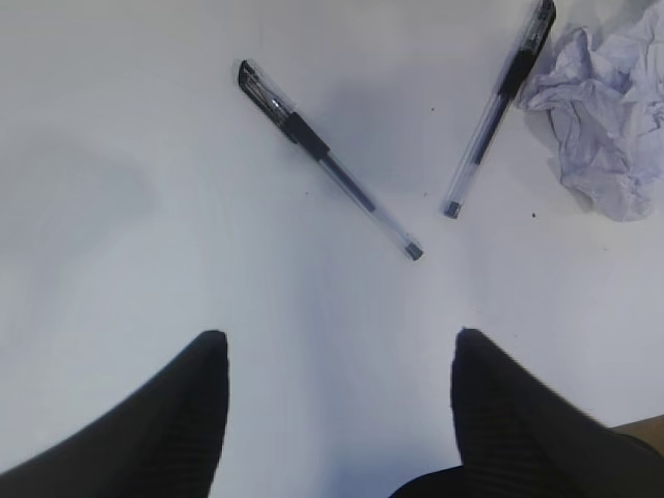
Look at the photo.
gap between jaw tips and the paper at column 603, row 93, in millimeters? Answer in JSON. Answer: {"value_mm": 243}
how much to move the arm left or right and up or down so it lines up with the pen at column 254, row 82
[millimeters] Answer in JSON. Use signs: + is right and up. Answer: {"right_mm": -48, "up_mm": 48}
